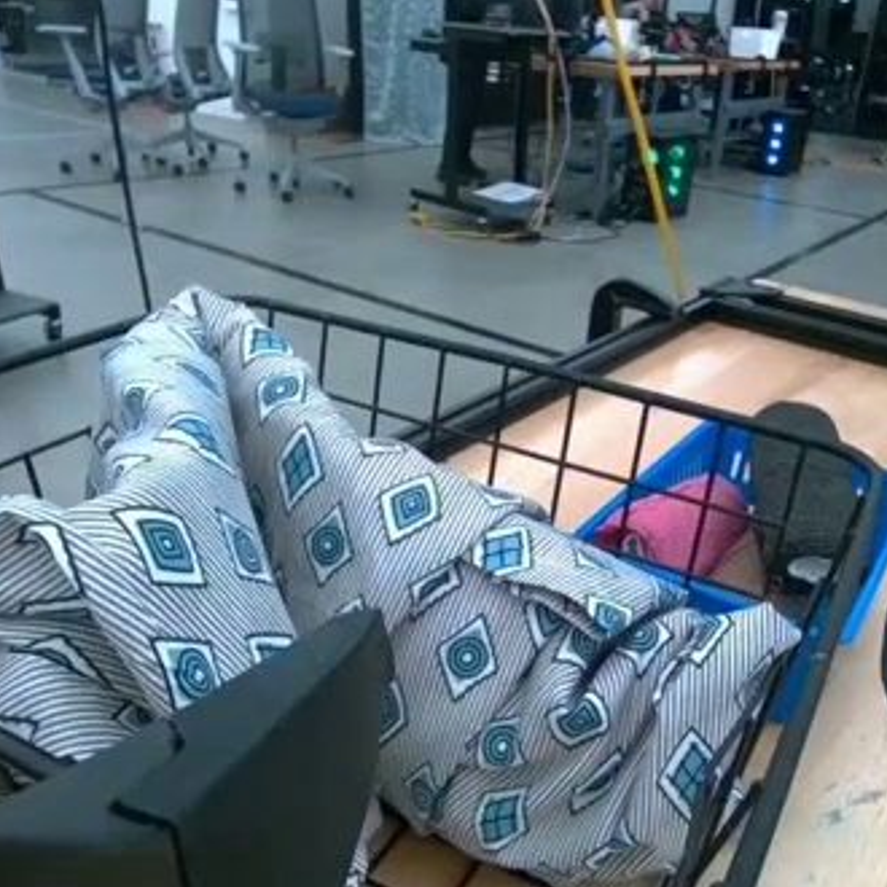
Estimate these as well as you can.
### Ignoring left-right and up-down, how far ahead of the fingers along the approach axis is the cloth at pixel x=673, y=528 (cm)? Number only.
23.1

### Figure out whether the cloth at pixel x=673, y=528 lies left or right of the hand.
right

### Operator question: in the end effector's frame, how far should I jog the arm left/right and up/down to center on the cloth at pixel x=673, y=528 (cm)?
3.6 to the right, then 8.3 down

